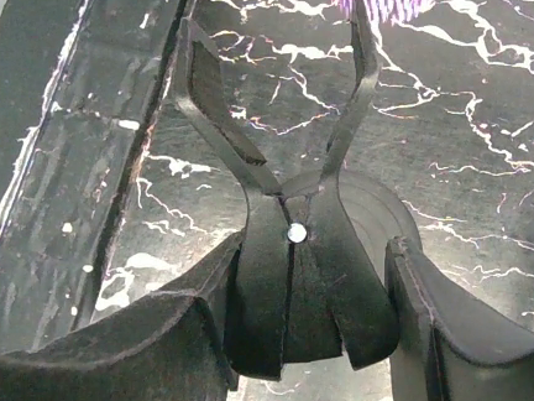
Looking at the gripper, is the black strip at (x=43, y=202) off to its left or its right? Tell me briefly.

Should be left.

how far ahead along the gripper direction is the black strip at (x=43, y=202)
Tell me briefly.

Around 0.131 meters forward.

